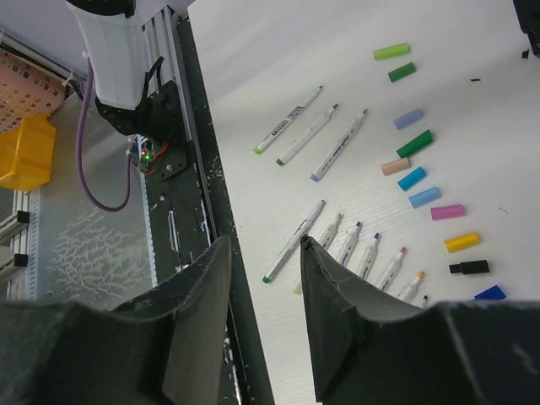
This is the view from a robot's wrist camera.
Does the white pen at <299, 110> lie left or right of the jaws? right
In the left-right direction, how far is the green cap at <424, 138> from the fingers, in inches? 7.0 inches to the right
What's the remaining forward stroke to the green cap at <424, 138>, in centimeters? 20.7 centimeters
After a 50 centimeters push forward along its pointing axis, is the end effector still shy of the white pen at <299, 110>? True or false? false
